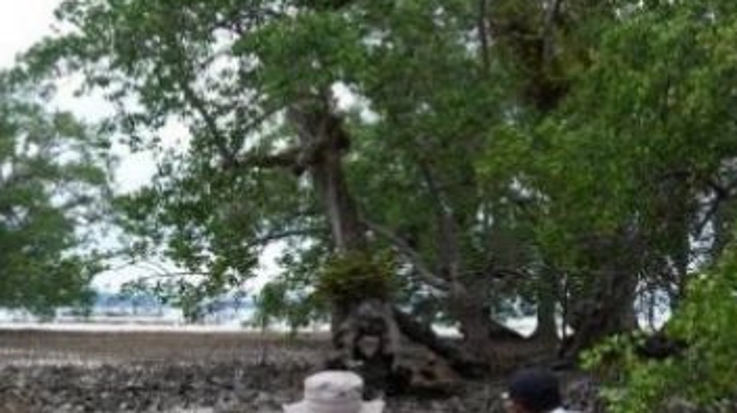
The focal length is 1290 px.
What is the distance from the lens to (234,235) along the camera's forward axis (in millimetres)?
21196

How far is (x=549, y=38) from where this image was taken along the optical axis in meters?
23.0

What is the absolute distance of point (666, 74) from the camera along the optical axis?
11.2 meters

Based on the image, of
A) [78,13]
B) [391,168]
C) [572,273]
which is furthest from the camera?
[391,168]

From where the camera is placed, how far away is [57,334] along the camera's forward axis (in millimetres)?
48735

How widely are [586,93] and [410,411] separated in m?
5.22

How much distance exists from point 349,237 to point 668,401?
1408 cm

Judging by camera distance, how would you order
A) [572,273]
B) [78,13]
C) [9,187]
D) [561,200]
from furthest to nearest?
1. [9,187]
2. [78,13]
3. [572,273]
4. [561,200]

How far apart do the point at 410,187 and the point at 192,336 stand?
2790 cm

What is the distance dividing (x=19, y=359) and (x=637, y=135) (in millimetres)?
22015

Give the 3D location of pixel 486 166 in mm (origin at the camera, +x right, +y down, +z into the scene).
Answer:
(1475, -499, 16136)

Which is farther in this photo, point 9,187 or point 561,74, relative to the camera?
point 9,187

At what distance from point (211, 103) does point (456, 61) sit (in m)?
4.06

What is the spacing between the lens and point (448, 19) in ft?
73.3

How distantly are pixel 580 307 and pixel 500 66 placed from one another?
16.4 feet

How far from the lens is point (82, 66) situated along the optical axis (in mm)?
20673

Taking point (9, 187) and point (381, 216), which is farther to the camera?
point (9, 187)

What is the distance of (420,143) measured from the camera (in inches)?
841

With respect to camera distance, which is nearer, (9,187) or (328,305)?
(328,305)

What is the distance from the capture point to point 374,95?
20683mm

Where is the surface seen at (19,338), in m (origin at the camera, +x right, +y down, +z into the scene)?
(-11.70, 4.45, 43.56)

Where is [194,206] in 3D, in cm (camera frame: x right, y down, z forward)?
(-277, 0, 2066)

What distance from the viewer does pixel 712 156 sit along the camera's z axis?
11.3 metres
